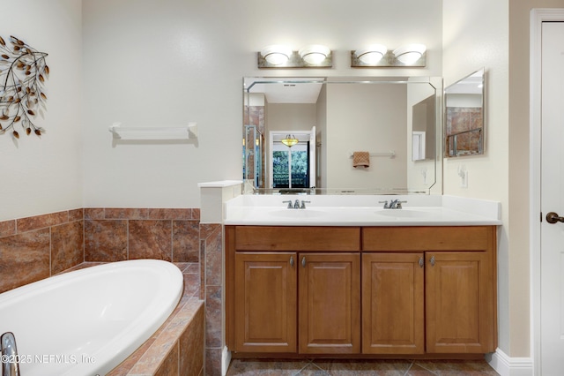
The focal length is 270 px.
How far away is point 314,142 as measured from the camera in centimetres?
224

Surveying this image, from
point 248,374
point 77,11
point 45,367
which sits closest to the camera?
point 45,367

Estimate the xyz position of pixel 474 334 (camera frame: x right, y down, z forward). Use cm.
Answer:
(113, 86, 160)

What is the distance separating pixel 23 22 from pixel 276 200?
1959mm

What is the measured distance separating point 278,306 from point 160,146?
4.97 ft

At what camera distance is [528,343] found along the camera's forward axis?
155 cm

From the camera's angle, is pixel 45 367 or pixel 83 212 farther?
pixel 83 212

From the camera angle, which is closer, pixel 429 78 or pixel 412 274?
pixel 412 274

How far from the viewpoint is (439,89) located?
86.5 inches

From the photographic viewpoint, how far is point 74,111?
2078 millimetres

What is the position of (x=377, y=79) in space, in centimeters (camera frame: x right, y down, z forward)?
(77, -87, 219)

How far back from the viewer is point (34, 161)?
1.73 metres

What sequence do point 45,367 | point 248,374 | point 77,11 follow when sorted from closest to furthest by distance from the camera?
point 45,367
point 248,374
point 77,11

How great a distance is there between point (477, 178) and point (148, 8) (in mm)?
2747

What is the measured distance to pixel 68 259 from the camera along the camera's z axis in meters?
1.96

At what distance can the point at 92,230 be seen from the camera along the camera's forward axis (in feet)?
7.04

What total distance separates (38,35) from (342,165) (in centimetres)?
226

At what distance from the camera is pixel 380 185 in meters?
2.22

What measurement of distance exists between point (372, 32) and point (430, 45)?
0.48 metres

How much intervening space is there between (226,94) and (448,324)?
85.9 inches

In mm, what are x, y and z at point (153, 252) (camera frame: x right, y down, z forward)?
(-1003, 507, 2133)

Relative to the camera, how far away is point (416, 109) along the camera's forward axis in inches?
86.7

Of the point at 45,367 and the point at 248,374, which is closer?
the point at 45,367
